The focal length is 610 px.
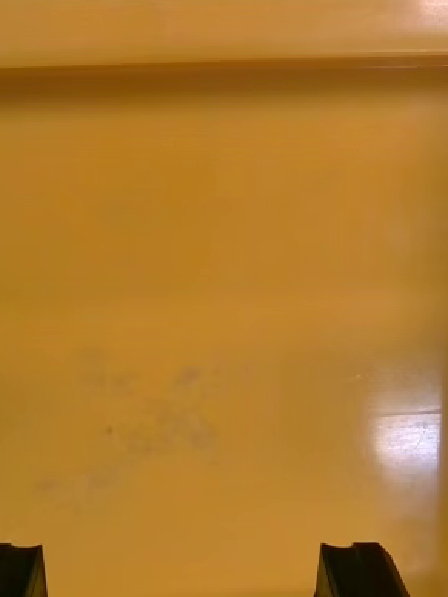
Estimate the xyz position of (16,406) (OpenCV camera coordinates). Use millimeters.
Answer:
(-79, 41, 228)

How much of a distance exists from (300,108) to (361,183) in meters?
0.03

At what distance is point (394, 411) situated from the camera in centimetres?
25.2

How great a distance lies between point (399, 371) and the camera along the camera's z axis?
0.24 m

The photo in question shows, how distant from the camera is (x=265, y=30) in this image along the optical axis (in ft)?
0.43

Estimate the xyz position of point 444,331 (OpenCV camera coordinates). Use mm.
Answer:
(84, 12, 241)

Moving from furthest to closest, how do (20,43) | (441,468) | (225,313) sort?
(441,468) > (225,313) > (20,43)

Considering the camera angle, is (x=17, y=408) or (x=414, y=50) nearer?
(x=414, y=50)

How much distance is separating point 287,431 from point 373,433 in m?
0.04

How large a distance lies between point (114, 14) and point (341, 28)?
49 millimetres

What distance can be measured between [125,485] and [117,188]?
0.12m

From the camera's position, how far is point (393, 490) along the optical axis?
0.27m

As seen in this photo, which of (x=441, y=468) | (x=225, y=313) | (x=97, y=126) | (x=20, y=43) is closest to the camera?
(x=20, y=43)

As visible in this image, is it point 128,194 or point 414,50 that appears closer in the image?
point 414,50

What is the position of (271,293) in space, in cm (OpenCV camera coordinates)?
(1.7, -0.2, 22.4)

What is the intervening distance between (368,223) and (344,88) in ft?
0.16

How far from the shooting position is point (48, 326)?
0.711 feet

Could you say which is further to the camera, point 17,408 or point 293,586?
point 293,586

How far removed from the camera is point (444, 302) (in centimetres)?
23.6

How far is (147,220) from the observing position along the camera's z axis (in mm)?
207

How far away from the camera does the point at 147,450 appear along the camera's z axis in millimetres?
243

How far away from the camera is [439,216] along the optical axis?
0.22 meters

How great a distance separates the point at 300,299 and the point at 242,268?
0.084 feet
